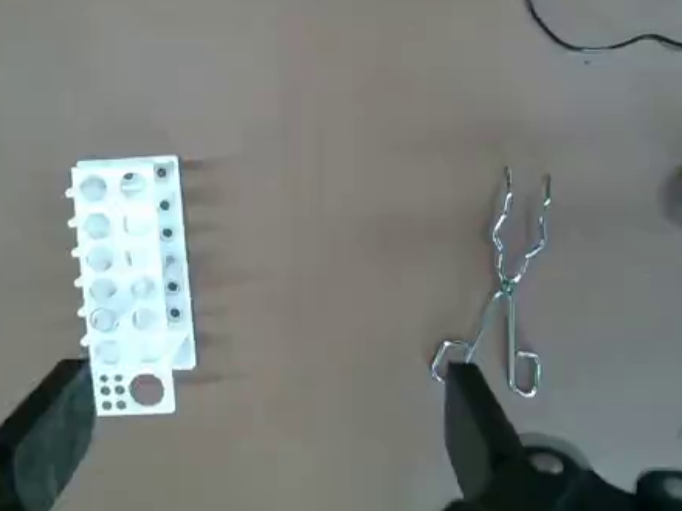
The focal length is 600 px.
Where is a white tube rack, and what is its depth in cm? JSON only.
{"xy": [127, 282], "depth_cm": 51.7}
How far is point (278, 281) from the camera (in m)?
0.609
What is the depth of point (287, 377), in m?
0.621
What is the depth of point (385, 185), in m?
0.596
